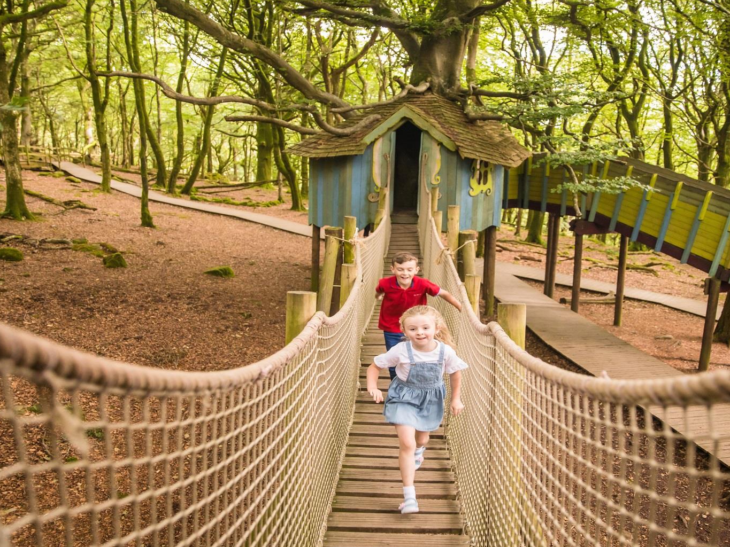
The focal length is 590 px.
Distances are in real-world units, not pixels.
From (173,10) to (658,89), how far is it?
1201 cm

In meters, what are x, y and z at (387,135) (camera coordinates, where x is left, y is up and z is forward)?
(-0.36, 2.15, 9.17)

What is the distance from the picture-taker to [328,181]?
9425mm

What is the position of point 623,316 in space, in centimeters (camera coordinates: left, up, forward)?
(-545, -91, 1208)

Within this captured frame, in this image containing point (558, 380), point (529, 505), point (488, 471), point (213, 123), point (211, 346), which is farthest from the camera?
point (213, 123)

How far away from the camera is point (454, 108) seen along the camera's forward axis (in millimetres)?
10474

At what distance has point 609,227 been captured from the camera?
1007 centimetres

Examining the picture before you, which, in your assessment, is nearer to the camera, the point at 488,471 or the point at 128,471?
the point at 488,471

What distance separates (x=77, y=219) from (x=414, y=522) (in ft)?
40.6

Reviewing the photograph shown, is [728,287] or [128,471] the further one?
[728,287]

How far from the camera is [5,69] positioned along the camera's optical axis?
10737 mm

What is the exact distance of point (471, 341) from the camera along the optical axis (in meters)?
3.75

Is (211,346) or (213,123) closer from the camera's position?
(211,346)

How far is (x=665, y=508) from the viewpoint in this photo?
17.8 feet

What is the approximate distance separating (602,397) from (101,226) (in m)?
13.4

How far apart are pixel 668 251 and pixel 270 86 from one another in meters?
10.2

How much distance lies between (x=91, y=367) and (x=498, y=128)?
37.1ft

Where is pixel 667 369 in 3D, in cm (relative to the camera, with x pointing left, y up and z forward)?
(-401, -128, 759)

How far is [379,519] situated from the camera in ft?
11.2

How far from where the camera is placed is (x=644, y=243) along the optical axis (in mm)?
9179

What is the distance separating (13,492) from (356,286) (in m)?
2.95

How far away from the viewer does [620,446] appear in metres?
1.57

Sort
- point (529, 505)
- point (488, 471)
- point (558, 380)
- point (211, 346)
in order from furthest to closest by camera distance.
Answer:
1. point (211, 346)
2. point (488, 471)
3. point (529, 505)
4. point (558, 380)
